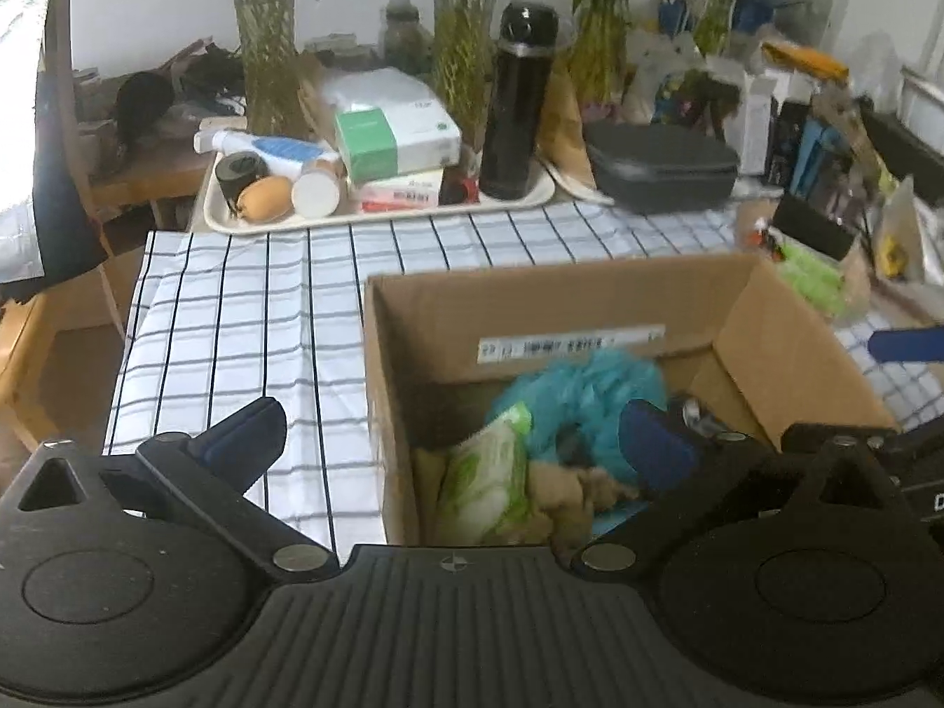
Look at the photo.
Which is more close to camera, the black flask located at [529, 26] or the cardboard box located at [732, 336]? cardboard box
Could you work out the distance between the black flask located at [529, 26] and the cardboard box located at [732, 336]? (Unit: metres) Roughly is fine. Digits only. 0.37
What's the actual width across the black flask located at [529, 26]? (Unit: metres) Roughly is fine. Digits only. 0.06
